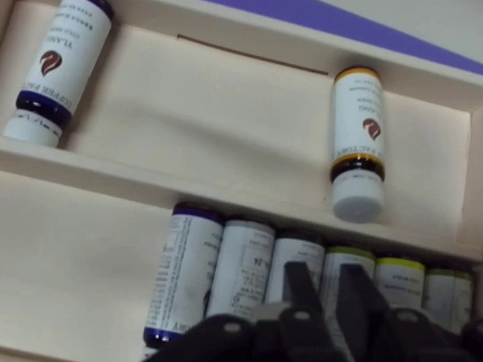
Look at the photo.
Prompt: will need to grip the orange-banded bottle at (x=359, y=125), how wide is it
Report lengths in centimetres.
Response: Approximately 2.2 centimetres

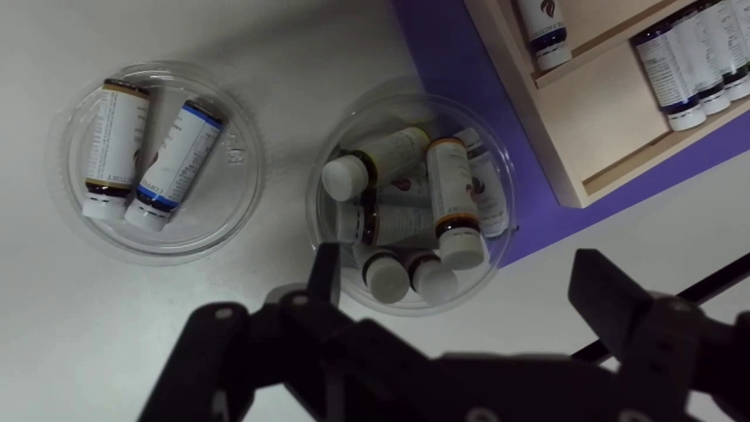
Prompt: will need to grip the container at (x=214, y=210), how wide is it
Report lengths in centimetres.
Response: Approximately 12.8 centimetres

